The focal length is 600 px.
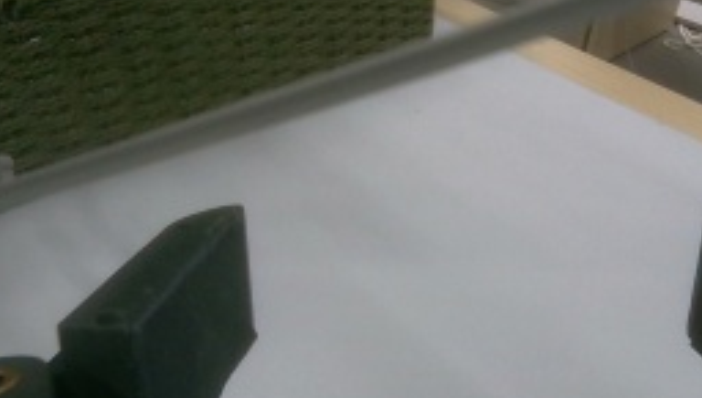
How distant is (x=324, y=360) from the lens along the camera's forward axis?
28.6 centimetres

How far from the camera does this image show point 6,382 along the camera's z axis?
6.6 centimetres

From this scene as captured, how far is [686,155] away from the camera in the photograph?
404 mm

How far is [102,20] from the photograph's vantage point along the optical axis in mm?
351

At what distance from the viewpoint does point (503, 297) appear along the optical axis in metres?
0.311

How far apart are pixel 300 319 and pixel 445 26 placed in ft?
1.260

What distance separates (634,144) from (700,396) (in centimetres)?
20.8

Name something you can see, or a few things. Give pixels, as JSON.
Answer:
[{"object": "hanger", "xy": [412, 61]}]

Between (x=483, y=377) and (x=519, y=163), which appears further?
(x=519, y=163)

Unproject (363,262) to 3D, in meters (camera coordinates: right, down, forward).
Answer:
(0.008, 0.035, 0.334)

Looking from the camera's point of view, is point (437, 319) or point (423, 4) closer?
point (437, 319)

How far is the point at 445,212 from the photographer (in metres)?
0.363

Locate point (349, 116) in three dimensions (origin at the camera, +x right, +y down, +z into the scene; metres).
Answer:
(0.000, -0.061, 0.448)

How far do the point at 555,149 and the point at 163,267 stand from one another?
1.229 feet

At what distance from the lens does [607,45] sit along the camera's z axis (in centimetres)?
186.3

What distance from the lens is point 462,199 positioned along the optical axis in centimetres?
37.4

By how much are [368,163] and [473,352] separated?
0.529 ft

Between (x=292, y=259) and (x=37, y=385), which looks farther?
(x=292, y=259)
